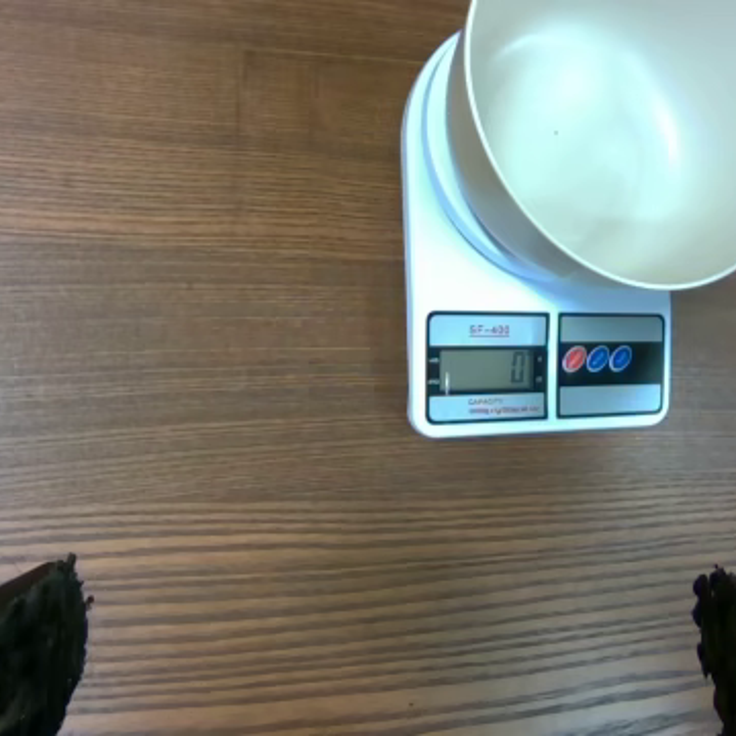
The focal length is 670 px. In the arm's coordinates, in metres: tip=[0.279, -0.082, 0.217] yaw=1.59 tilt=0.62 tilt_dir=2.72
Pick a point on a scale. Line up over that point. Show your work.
Scale: at (536, 346)
Going straight down, the gripper lands at: (261, 485)
Gap right in the image ≈ 0.135 m
Gap up in the image ≈ 0.071 m
Image right, in the arm's axes = (cos(yaw), sin(yaw)) = (cos(1.59), sin(1.59)) = (-0.019, 1.000)
Image up, in the arm's axes = (-sin(yaw), cos(yaw)) = (-1.000, -0.019)
Move = gap right × image right + gap up × image up = 0.135 × (-0.019, 1.000) + 0.071 × (-1.000, -0.019) = (-0.074, 0.134) m
Goal = tip + move = (0.279, -0.082) + (-0.074, 0.134) = (0.205, 0.052) m
Distance to move = √((-0.074)² + 0.134²) = 0.153 m
Lined up to begin with (within 0.02 m)? 0.153 ≥ 0.02, so no
